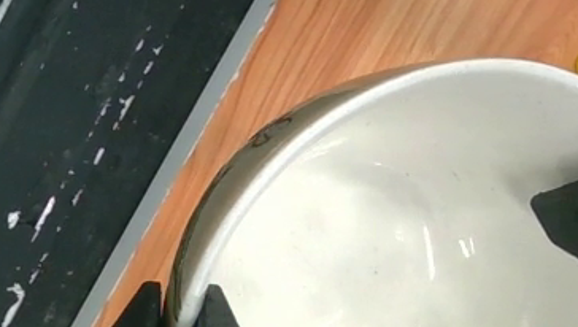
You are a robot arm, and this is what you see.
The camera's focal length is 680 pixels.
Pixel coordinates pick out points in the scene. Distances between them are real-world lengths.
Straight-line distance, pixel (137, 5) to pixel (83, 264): 11.2 cm.
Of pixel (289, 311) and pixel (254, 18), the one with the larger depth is pixel (254, 18).
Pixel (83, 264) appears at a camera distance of 28.7 cm.
